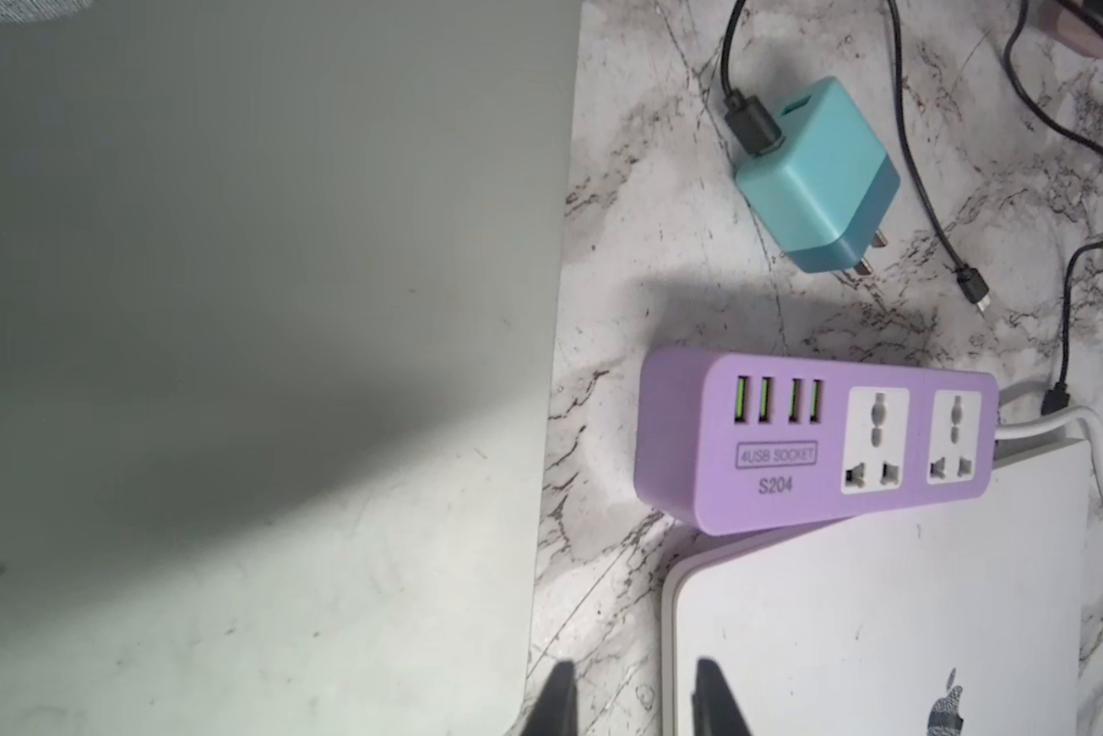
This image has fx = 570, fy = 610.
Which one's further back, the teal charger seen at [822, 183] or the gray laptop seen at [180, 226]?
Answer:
teal charger
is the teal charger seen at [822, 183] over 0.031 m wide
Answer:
Yes
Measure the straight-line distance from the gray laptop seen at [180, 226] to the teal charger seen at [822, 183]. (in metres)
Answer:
0.164
